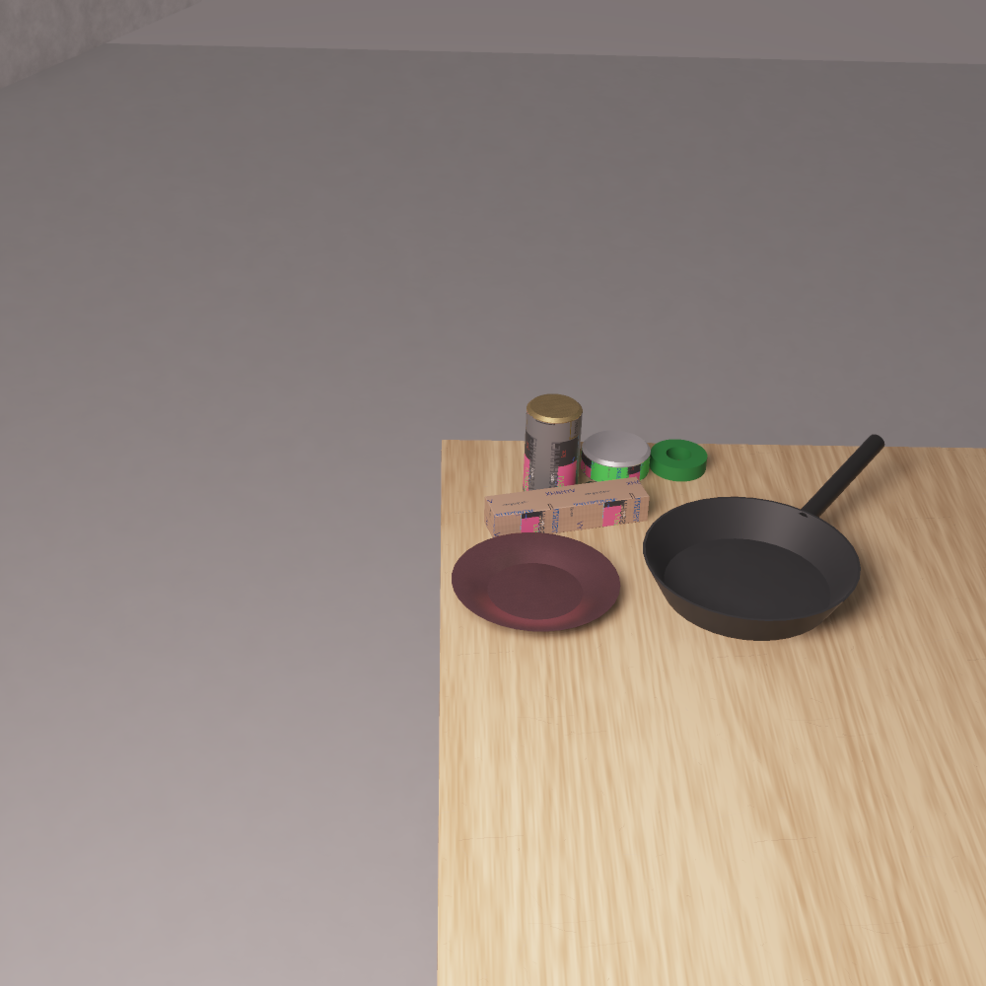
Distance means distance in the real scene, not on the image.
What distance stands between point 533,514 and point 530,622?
179 millimetres

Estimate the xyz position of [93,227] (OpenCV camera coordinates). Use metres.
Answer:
(-1.138, -0.757, 4.664)

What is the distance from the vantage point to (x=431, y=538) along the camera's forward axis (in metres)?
3.397

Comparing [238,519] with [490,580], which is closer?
[490,580]

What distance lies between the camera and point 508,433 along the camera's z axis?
3768mm

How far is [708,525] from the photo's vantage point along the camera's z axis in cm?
190.7

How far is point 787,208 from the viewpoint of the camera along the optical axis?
16.204ft

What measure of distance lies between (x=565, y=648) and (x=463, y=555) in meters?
0.179

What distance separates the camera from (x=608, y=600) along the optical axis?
1781 millimetres

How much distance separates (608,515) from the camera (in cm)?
192.5

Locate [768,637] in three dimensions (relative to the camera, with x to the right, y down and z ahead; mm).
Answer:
(294, 154, 1750)

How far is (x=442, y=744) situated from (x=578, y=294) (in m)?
2.914

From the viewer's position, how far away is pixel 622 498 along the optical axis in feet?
6.299

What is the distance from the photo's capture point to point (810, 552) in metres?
1.879

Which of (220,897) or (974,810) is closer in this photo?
(974,810)

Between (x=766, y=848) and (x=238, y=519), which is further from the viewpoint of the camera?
(x=238, y=519)

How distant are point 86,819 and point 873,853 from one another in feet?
5.160
